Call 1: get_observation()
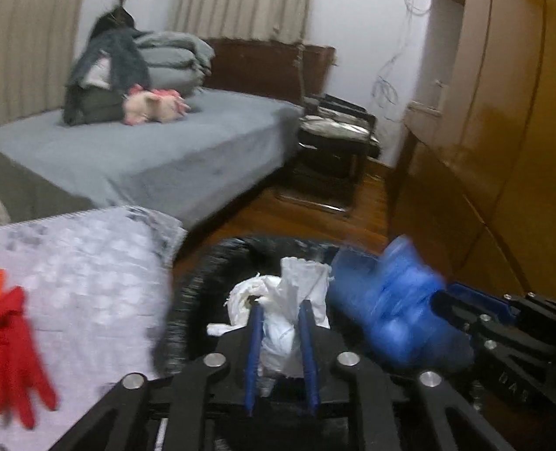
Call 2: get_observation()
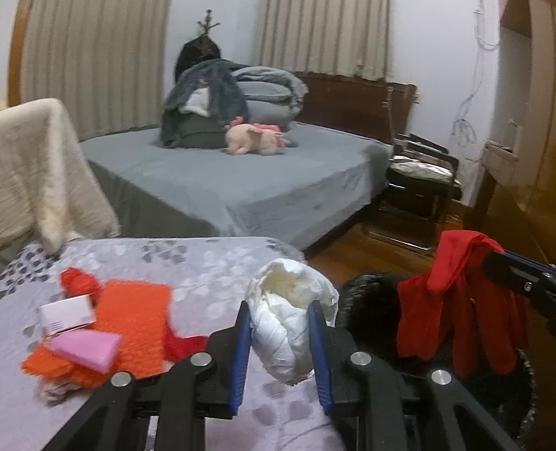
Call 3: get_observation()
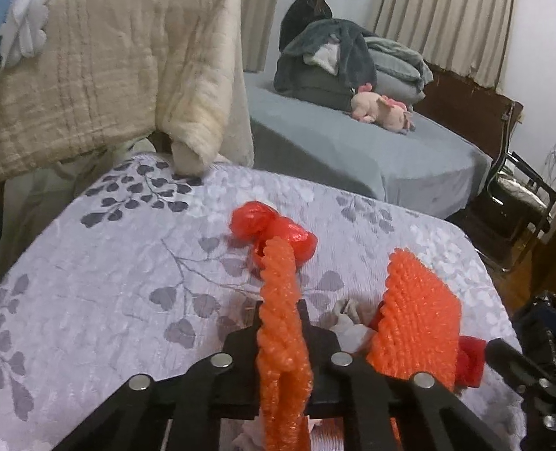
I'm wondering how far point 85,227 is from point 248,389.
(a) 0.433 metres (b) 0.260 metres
(b) 0.260 metres
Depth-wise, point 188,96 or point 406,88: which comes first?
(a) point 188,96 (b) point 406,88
(a) point 188,96
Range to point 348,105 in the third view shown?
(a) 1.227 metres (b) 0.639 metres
(a) 1.227 metres
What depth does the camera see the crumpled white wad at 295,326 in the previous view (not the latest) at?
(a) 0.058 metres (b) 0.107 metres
(b) 0.107 metres
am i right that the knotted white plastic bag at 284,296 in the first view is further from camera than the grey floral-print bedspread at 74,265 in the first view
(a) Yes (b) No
(b) No
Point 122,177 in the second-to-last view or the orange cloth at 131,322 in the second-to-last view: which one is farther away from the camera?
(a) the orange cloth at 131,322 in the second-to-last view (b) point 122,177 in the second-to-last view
(b) point 122,177 in the second-to-last view
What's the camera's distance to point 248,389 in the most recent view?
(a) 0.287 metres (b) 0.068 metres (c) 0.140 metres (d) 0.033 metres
(b) 0.068 metres
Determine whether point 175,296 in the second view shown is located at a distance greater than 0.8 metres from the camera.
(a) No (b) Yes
(a) No
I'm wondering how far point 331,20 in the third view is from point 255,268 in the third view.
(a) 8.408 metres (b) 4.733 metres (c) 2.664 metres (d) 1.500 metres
(d) 1.500 metres
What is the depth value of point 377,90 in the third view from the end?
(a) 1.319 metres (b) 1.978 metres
(b) 1.978 metres
